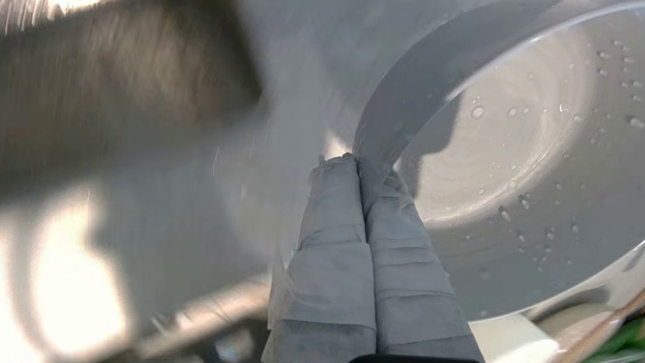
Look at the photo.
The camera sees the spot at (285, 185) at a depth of 209 millimeters.
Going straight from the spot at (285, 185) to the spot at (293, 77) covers 59 millimeters.
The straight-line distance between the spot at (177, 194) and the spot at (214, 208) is 21 millimeters.
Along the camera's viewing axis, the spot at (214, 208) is 199 millimeters out.
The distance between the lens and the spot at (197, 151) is 178 millimeters.
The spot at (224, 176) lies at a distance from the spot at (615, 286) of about 519 millimeters.
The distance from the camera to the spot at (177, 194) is 186 millimeters.
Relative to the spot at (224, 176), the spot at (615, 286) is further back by 284 millimeters.
